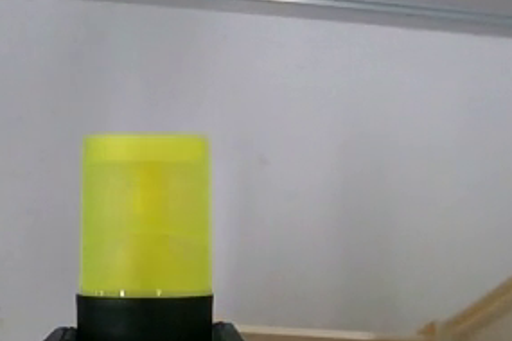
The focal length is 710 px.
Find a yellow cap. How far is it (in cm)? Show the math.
Position in the image: (146, 219)
Opposite edges: (146, 133), (146, 297)
Apparent span = 297 − 133 = 164 px
Physical span ≈ 3.2 cm
Distance = focal length × physical span / apparent span = 710 × 3.2 / 164 = 13.9 cm
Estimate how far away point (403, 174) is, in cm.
39.9
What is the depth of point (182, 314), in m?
0.137
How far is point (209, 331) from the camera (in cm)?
14.2
